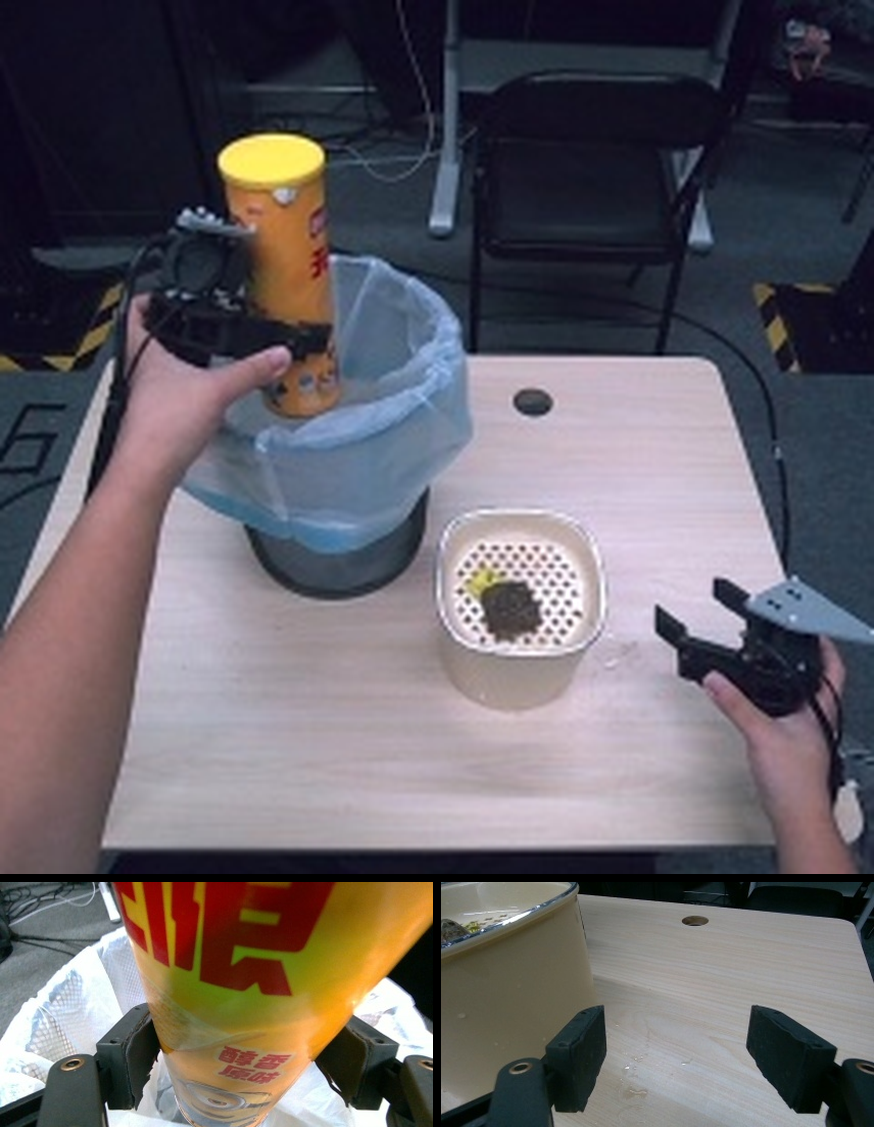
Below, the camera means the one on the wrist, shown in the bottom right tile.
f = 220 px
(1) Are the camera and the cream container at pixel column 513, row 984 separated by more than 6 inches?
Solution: no
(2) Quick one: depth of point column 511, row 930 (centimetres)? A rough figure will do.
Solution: 10 centimetres
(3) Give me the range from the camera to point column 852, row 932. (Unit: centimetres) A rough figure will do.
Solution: 35 centimetres
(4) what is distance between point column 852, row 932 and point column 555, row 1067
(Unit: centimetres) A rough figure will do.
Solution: 46 centimetres
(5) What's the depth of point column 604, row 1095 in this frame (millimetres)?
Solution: 173 millimetres
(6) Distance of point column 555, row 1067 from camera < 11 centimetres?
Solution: yes
